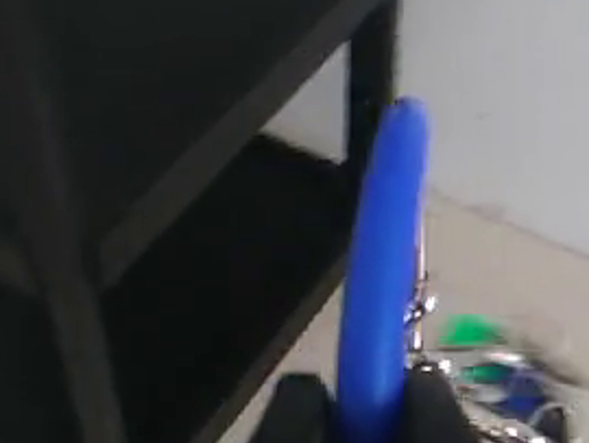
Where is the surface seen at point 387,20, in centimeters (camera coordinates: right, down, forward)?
(4.1, -8.9, 46.8)

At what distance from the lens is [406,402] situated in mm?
107

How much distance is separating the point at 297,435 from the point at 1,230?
24.3 cm

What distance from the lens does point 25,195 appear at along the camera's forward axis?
0.286 meters

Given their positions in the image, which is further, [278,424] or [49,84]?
[49,84]

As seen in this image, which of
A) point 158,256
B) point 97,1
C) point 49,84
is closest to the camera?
point 49,84

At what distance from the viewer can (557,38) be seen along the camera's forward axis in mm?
481

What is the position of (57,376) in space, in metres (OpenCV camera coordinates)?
(-0.103, 0.067, 0.484)

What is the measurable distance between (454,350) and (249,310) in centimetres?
10.1

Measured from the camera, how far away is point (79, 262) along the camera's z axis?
12.28 inches

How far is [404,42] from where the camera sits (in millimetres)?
534

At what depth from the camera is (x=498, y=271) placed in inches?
22.02

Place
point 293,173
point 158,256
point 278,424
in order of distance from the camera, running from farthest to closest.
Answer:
1. point 293,173
2. point 158,256
3. point 278,424

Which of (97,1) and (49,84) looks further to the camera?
(97,1)

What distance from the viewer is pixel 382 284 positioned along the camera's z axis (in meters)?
0.109

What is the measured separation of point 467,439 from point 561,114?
1.407 ft

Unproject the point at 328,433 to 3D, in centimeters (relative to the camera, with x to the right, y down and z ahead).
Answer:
(0.3, 2.0, 10.2)

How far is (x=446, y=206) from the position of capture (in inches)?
23.31

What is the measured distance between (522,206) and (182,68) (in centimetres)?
24.8

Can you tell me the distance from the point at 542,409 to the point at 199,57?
236 mm

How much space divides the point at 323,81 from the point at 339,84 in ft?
0.033

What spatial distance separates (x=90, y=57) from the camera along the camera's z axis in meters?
0.387
